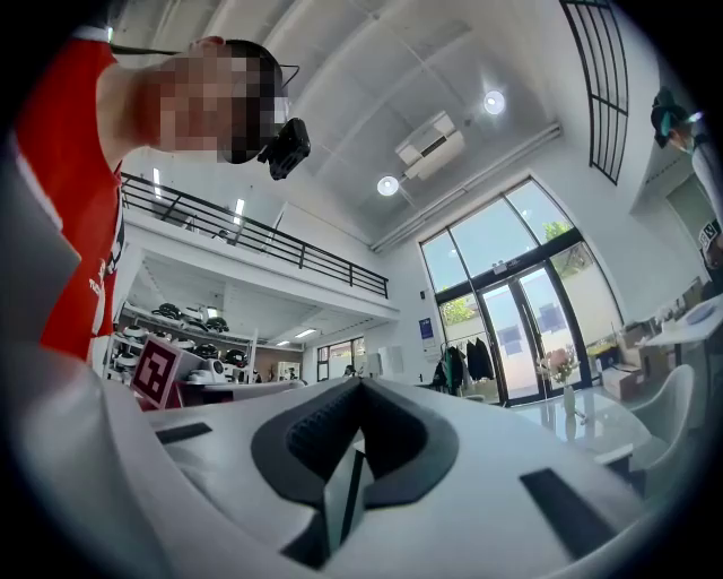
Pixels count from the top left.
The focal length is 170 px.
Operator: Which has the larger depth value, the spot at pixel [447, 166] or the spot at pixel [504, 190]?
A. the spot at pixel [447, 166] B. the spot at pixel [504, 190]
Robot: A
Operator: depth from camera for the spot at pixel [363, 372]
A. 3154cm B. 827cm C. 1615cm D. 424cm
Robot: D
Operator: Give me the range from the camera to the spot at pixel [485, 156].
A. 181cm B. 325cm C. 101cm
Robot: B
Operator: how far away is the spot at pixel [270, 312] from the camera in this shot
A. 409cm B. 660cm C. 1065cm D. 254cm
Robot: A
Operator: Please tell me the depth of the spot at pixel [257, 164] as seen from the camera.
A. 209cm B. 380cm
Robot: B
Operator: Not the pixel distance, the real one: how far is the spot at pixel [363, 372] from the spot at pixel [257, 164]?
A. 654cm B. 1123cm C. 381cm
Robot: A
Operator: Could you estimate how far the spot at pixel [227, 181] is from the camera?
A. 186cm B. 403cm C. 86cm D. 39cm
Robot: B
